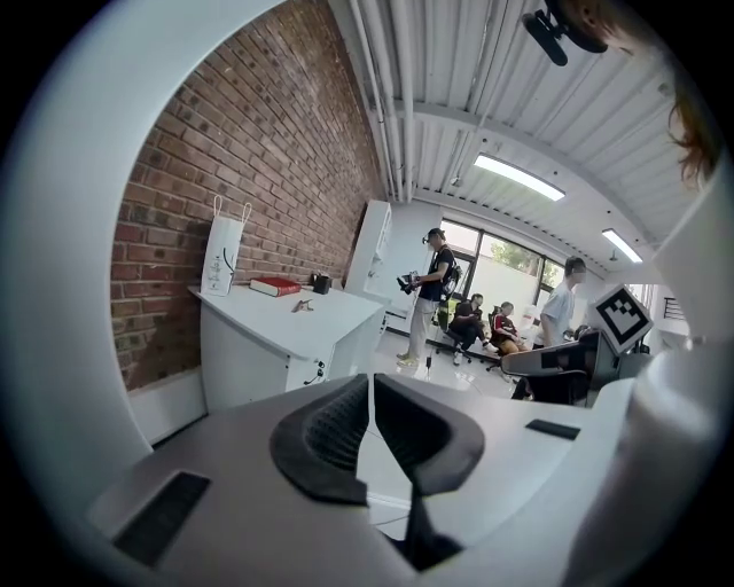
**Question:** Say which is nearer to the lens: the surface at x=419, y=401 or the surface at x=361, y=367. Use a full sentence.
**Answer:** For the surface at x=419, y=401 versus the surface at x=361, y=367, closer to the camera is the surface at x=419, y=401.

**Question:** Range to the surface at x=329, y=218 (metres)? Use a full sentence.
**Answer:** The surface at x=329, y=218 sits 1.39 metres from the camera.

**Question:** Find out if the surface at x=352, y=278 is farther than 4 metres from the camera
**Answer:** No

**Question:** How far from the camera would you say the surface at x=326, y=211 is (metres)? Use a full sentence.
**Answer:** The estimated depth of the surface at x=326, y=211 from the camera is 1.31 metres.

